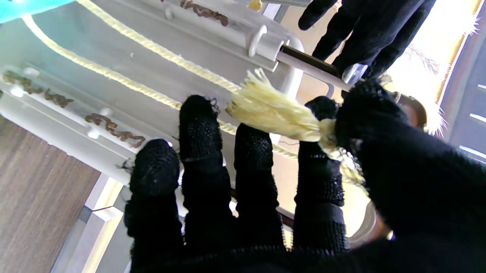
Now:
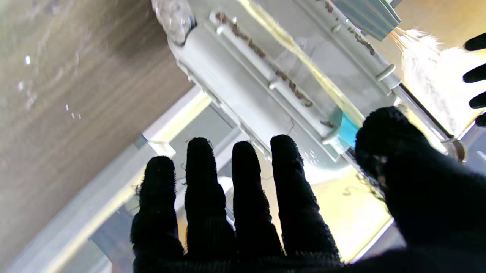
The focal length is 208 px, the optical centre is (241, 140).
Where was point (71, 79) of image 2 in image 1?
out of view
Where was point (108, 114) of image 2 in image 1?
out of view
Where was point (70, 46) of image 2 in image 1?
out of view
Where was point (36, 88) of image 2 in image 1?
out of view
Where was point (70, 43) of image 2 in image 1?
out of view
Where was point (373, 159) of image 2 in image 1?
on the gripper
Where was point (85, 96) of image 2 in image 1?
out of view
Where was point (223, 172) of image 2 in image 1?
hidden
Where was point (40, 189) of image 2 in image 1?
out of view
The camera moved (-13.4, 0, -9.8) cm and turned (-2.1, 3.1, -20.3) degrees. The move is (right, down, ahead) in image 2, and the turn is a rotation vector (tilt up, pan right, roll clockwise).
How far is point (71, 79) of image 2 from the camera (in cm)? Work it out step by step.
In image 1: out of view, so can't triangulate
Depth by eye ≈ 23.1 cm
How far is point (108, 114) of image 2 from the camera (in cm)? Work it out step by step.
In image 1: out of view, so can't triangulate
Depth by eye ≈ 34.6 cm
